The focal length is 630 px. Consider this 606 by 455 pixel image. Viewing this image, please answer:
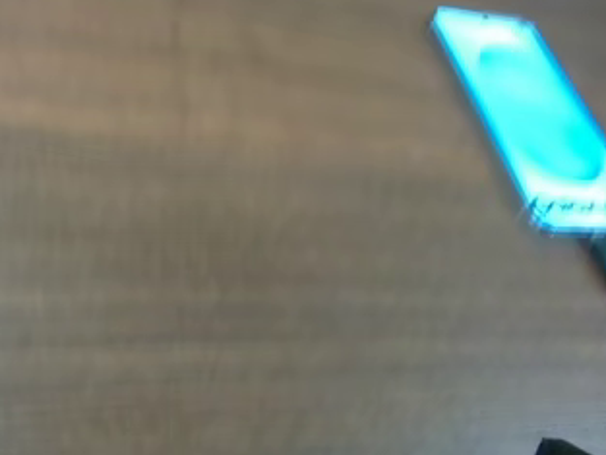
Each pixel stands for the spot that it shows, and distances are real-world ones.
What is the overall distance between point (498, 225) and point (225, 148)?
11.9 cm

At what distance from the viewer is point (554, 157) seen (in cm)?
30.3

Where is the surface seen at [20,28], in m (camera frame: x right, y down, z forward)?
(-0.111, -0.079, 0.238)

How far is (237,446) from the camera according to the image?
0.173 meters

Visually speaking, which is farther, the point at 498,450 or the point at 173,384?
the point at 498,450

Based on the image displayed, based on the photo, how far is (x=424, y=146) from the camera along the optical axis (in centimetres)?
28.6

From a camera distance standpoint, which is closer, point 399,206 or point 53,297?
point 53,297

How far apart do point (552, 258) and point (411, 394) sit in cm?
10.4

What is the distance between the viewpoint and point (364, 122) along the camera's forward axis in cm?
28.0

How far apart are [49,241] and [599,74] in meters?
0.336

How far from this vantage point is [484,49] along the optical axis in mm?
345

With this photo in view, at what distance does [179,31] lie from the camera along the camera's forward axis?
10.71 inches

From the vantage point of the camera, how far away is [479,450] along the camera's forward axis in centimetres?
20.3

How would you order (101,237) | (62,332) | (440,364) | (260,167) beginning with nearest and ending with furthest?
(62,332)
(101,237)
(440,364)
(260,167)

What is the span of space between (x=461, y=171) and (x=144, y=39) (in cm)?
14.8

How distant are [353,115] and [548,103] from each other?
0.113 meters

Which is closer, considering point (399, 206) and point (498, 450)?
point (498, 450)

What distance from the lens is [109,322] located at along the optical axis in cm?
18.0

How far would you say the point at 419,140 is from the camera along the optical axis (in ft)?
0.943

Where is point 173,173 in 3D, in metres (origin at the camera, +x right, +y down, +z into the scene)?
(-0.047, -0.019, 0.223)

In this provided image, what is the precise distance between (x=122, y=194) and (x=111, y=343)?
5.6cm

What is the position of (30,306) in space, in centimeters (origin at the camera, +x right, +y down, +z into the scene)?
(-7.9, 2.3, 17.3)

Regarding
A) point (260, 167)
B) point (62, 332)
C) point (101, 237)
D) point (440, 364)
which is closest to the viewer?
point (62, 332)
